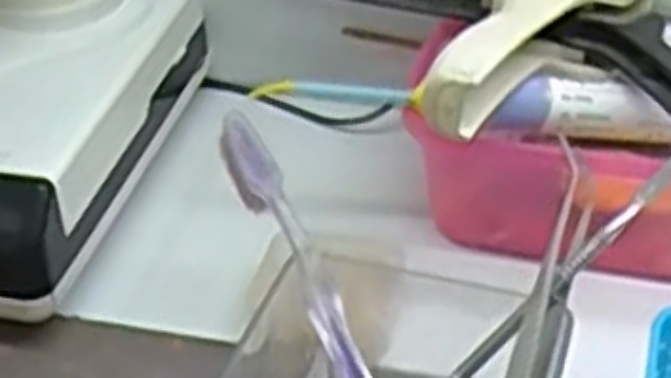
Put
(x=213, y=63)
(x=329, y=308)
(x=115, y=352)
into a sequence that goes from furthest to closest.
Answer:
(x=213, y=63), (x=115, y=352), (x=329, y=308)

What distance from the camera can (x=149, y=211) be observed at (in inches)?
21.84

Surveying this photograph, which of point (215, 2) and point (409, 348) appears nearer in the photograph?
point (409, 348)

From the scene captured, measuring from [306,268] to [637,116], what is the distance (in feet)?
0.507

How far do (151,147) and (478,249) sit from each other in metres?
0.150

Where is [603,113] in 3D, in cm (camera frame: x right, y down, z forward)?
(10.2, -2.9, 48.2)

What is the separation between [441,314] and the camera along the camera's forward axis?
1.555 ft

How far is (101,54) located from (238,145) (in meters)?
0.120

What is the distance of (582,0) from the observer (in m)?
0.477

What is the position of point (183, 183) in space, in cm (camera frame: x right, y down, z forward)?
(-7.3, -0.3, 58.3)

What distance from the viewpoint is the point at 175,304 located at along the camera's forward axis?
56.5cm

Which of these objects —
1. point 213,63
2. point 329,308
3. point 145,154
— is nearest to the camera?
point 329,308

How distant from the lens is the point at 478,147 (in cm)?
48.4

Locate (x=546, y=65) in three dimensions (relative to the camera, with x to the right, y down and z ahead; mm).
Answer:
(83, -49, 491)

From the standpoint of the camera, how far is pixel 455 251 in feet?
1.664

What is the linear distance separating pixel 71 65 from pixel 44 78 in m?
0.013

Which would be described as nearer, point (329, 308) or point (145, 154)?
point (329, 308)

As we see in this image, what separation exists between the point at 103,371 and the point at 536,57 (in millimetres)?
208

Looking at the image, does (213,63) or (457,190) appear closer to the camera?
(457,190)

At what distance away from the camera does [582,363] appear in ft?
1.629

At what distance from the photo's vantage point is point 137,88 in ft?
1.680

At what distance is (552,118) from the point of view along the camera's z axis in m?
0.479

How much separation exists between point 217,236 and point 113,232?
0.276 feet
